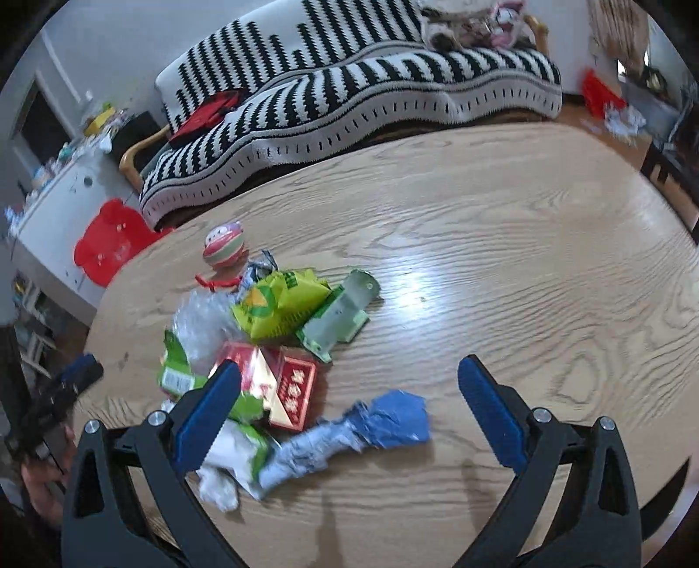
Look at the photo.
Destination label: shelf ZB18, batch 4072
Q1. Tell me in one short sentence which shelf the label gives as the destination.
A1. The label gives shelf ZB18 as the destination.

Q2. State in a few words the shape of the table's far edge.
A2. Curved and rounded

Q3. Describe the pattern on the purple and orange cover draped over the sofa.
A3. The sofa cover is actually black and white, with a zigzag-like striped pattern.

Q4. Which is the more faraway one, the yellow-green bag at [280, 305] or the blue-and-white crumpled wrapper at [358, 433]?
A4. the yellow-green bag

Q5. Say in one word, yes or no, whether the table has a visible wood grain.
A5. Yes

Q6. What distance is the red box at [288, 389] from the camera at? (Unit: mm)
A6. roughly 185 millimetres

